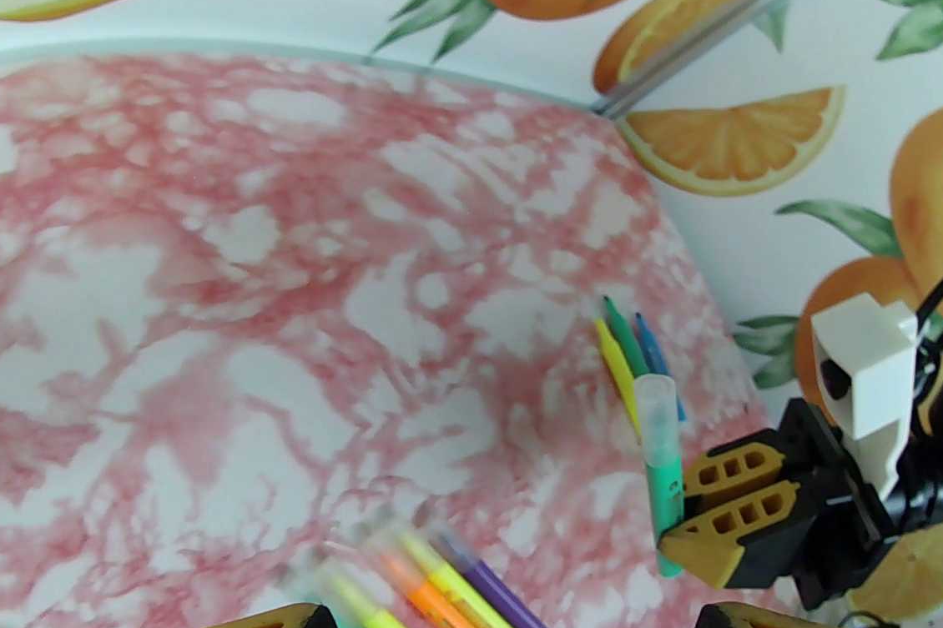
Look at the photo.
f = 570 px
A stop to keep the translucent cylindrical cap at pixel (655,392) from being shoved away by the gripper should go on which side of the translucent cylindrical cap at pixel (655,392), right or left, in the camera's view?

right

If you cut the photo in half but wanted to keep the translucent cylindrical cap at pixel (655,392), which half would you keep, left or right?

right

